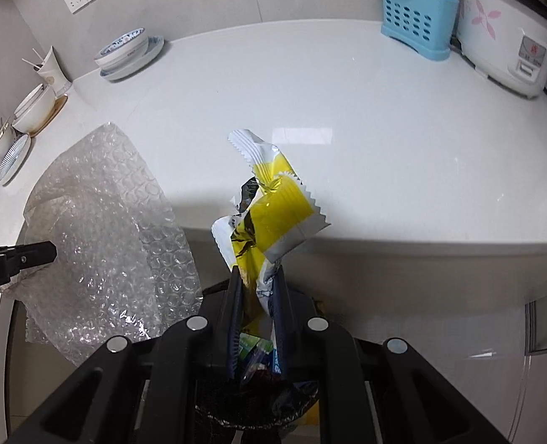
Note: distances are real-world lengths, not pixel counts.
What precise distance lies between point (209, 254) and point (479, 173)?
13.20 inches

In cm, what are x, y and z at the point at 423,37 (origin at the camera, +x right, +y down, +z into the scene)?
(28.6, -33.4, 32.5)

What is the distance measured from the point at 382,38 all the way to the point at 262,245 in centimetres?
53.0

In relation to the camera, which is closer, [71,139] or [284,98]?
[284,98]

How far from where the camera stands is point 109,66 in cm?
43.9

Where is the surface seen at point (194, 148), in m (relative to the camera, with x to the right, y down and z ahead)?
(-0.102, -0.095, 0.313)

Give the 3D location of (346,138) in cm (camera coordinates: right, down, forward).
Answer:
(8.6, -9.5, 28.1)

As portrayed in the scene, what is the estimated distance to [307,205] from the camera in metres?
0.100

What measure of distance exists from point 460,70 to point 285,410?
0.688m

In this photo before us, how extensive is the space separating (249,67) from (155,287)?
1.306 ft

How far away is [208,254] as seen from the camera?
28.4 cm

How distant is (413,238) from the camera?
216 millimetres

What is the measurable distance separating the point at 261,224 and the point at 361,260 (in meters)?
0.189

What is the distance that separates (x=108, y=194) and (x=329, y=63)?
38.4 cm

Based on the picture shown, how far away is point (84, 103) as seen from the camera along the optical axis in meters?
0.488

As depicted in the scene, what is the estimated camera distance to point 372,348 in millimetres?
72

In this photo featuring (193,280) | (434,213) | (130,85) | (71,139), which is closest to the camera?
(193,280)

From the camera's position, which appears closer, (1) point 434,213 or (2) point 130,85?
(1) point 434,213

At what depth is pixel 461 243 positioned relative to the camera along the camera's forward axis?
205 mm

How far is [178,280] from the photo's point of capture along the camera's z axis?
137mm

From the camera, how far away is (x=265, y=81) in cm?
36.0

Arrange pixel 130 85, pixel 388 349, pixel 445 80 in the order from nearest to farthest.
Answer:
pixel 388 349 < pixel 445 80 < pixel 130 85

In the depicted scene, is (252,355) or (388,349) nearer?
(388,349)
